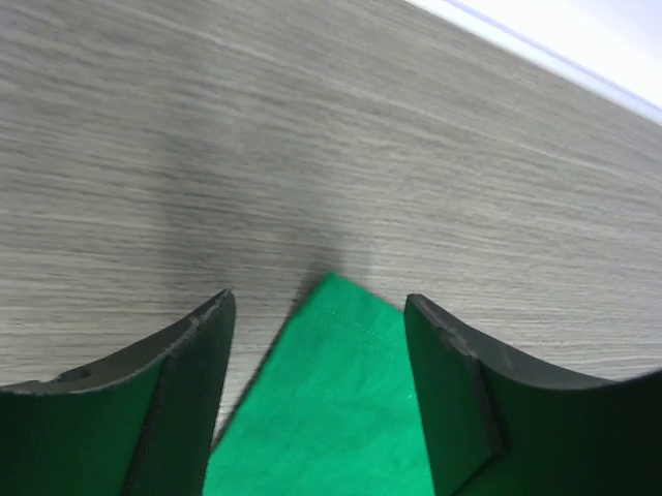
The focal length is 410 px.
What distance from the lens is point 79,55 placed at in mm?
127

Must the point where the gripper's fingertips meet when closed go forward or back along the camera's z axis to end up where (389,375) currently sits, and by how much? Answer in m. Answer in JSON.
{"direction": "forward", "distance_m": 0.043}

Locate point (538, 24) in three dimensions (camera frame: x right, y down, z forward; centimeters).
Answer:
(10.2, -11.2, 19.8)

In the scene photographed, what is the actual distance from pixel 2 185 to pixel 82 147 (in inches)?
1.00

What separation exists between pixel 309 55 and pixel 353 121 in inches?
1.20

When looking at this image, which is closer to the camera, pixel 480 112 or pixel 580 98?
pixel 480 112

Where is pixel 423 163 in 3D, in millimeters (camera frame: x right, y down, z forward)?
(42, -40, 186)

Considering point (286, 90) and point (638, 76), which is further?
point (638, 76)

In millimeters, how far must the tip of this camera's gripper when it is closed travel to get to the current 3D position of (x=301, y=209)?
39

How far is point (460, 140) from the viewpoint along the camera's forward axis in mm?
193

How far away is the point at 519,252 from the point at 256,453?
0.166 metres

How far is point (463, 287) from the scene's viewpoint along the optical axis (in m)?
0.206

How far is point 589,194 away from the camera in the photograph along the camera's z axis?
23.7 cm

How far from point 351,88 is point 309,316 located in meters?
0.096

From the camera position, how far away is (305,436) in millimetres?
178

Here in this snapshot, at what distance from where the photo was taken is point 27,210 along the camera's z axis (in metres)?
0.127

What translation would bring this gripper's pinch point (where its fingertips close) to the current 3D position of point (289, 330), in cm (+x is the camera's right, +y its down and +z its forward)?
(-1.4, 1.5, 2.0)

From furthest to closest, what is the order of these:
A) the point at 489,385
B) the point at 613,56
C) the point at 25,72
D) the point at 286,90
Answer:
the point at 613,56
the point at 286,90
the point at 25,72
the point at 489,385

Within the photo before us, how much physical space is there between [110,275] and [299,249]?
0.228 feet

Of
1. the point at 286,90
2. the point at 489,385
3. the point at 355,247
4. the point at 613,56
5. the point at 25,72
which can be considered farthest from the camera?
the point at 613,56

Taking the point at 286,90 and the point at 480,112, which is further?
the point at 480,112

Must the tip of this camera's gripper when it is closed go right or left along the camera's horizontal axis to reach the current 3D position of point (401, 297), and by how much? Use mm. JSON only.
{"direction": "right", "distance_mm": 36}

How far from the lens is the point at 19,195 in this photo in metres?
0.125

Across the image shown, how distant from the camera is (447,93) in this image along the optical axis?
0.611 feet

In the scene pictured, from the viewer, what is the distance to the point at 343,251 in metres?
0.175

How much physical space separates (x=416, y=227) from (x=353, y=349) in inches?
2.48

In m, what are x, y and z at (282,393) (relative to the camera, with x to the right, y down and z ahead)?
(-0.021, 0.060, 0.171)
